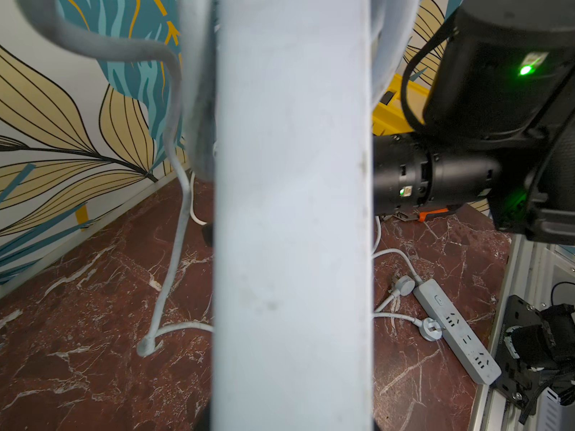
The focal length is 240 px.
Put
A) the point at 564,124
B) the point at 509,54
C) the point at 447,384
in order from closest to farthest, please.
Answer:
1. the point at 509,54
2. the point at 564,124
3. the point at 447,384

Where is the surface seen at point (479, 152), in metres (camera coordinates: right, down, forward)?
(0.132, -0.041, 0.168)

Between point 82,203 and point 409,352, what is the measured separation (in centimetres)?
66.0

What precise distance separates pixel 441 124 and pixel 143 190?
57.1 cm

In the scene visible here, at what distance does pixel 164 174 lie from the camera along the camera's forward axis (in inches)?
22.47

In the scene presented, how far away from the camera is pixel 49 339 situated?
1.215 feet

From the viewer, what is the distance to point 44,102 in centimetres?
32.6

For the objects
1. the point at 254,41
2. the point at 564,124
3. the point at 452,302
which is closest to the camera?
the point at 254,41

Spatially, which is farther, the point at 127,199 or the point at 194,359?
the point at 127,199

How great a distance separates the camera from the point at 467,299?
0.52m

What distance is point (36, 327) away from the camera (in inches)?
14.76

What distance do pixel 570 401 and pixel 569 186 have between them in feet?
1.84

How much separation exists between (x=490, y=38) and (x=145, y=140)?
1.753 ft

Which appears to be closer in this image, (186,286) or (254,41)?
(254,41)

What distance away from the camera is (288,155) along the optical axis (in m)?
0.05

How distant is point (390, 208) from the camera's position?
0.589 feet

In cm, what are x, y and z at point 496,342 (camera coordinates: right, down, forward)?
(41.1, 23.3, 48.0)

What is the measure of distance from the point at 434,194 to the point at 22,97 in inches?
19.05

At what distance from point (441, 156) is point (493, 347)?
1.667 ft

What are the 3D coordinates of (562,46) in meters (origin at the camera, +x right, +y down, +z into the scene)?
(0.123, -0.071, 0.110)

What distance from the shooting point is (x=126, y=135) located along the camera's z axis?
44.6 cm

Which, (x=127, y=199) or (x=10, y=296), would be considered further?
(x=127, y=199)

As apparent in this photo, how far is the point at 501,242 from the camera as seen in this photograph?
24.04 inches
